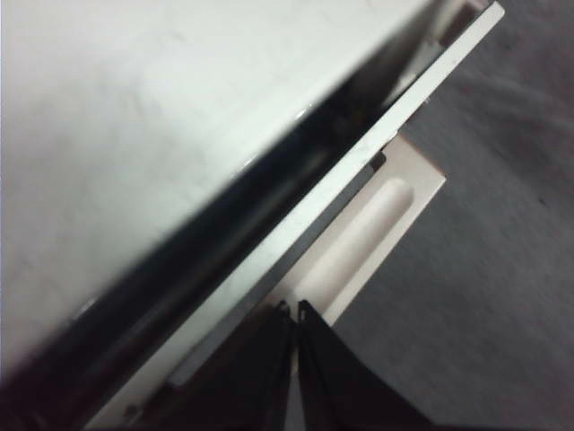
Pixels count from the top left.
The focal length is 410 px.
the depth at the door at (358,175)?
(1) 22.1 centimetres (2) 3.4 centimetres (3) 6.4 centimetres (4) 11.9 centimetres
4
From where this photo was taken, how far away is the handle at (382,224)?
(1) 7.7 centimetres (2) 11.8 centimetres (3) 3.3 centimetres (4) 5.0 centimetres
2
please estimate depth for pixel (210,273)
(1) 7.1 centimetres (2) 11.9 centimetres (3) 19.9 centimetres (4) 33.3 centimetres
2
